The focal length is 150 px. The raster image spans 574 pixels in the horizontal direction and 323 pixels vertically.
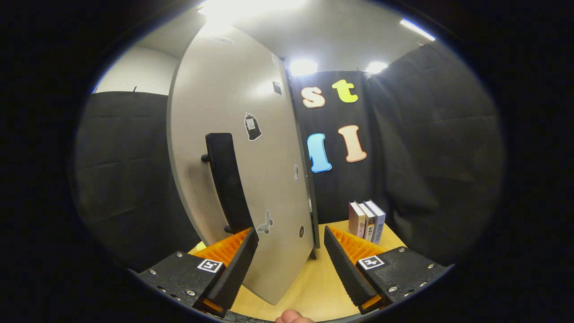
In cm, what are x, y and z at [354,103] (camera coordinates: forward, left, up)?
(94.4, -48.4, 55.7)

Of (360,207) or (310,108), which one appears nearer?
(360,207)

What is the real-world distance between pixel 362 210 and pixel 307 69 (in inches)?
51.94

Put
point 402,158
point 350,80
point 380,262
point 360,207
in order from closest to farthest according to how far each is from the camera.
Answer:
point 380,262
point 360,207
point 402,158
point 350,80

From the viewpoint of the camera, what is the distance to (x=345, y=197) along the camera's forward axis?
0.981m

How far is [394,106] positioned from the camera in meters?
0.737

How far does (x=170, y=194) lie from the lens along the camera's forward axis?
0.837 meters

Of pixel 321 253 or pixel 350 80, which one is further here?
pixel 350 80

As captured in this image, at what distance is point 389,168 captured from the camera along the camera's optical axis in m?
0.859

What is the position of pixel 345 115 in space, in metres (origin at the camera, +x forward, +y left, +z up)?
(0.959, -0.399, 0.433)

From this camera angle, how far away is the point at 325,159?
0.991 m

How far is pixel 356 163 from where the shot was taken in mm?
963

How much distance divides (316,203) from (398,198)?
596 millimetres

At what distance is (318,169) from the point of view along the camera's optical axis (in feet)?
3.280

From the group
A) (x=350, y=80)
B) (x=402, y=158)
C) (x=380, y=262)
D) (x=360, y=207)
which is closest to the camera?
(x=380, y=262)

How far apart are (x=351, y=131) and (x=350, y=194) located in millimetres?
514

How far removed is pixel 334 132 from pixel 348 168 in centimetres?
30.3

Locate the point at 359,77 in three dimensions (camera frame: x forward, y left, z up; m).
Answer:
(0.927, -0.582, 0.881)

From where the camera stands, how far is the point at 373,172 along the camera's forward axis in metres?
0.945

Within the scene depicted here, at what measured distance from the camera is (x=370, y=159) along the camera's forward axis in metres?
0.946

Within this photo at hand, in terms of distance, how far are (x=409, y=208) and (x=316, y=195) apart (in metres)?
0.680

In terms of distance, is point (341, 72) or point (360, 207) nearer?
point (360, 207)

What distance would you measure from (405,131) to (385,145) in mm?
198
